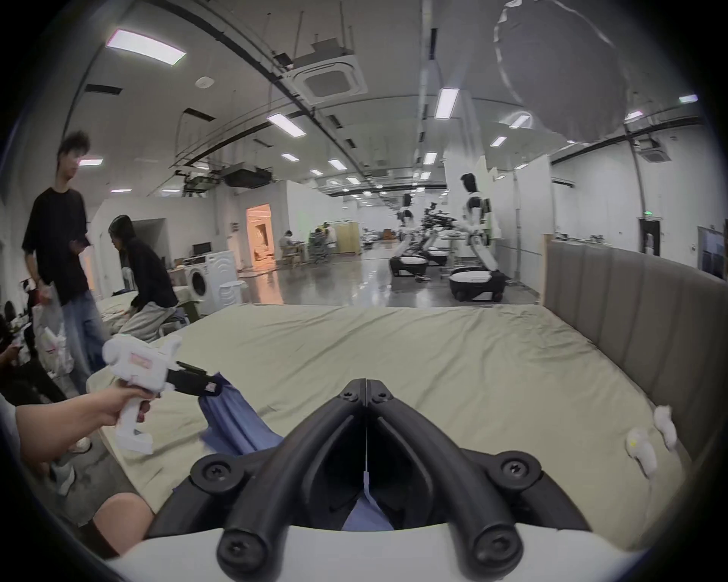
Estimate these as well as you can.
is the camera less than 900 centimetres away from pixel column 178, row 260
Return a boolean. True
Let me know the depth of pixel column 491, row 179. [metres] Depth: 3.409 metres.
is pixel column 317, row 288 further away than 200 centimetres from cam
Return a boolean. True
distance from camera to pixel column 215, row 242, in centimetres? 679.0 centimetres from the camera.
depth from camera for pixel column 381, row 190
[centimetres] Depth: 765.7 centimetres.
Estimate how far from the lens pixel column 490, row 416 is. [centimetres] Approximately 35.9 centimetres.
